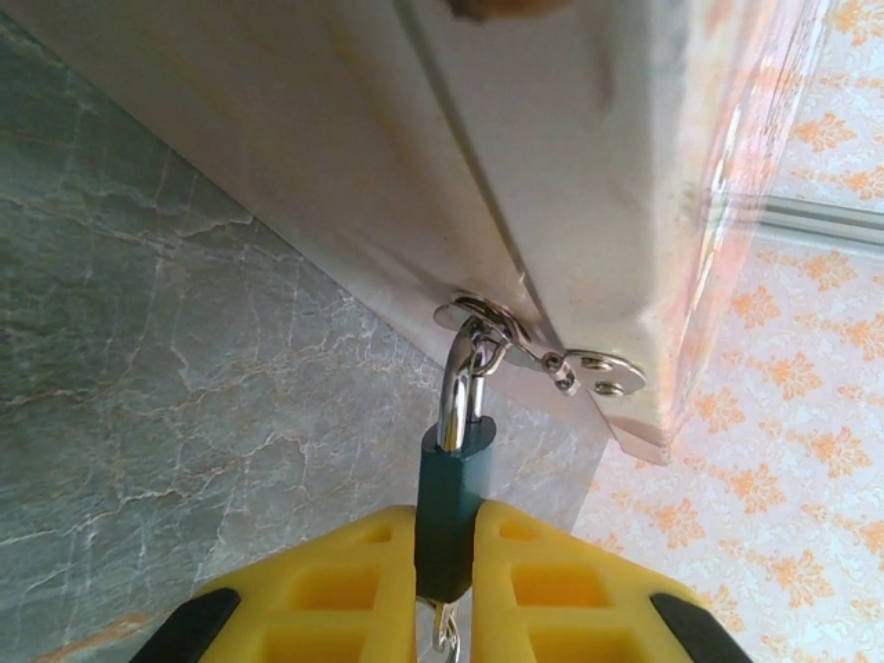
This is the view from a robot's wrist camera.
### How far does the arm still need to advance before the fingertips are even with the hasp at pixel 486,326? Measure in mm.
10 millimetres

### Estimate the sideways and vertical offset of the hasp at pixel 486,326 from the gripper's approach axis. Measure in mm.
7 millimetres to the right; 35 millimetres up

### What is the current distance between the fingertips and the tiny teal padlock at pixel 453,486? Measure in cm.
1.6 centimetres

